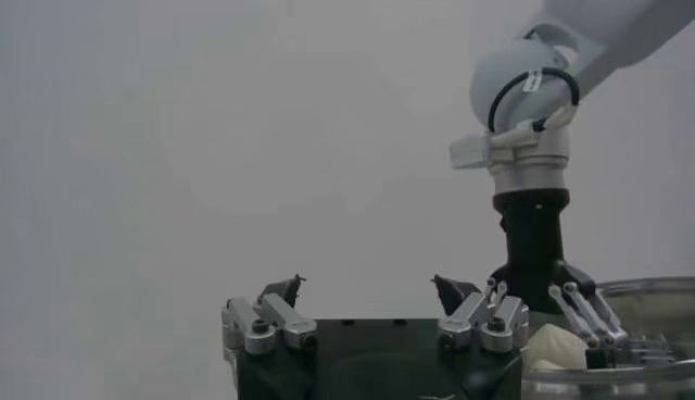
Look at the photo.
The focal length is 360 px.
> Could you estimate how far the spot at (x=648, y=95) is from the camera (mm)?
692 mm from the camera.
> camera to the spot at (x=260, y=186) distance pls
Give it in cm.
64.5 cm.
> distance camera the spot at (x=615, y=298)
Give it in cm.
Somewhere near 44.5 cm.
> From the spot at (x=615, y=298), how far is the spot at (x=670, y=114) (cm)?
I'd say 48.0 cm.
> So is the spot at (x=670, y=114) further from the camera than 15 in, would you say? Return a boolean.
True
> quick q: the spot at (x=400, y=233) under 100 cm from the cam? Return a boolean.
True
